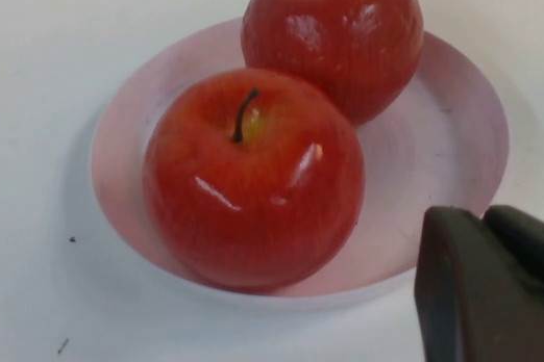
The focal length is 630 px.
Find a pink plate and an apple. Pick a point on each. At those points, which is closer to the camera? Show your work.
Pink plate: pixel (436, 149), depth ≈ 28.9 cm
Apple: pixel (255, 177), depth ≈ 20.7 cm
Depths: 20.7 < 28.9
Closer to the camera: apple
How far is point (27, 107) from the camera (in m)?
0.356
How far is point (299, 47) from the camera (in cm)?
25.9
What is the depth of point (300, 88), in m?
0.232
